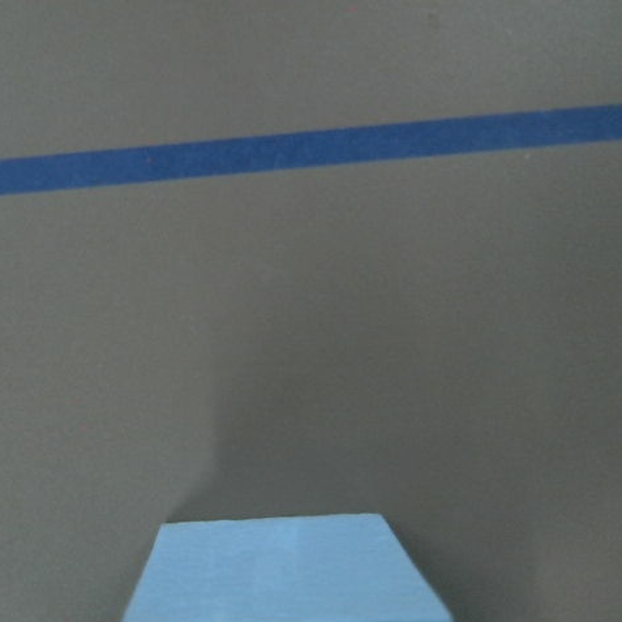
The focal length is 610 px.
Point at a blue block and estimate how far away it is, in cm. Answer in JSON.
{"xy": [329, 570], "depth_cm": 13.2}
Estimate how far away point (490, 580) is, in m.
0.168
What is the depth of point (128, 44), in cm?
17.1
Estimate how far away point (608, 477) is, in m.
0.168
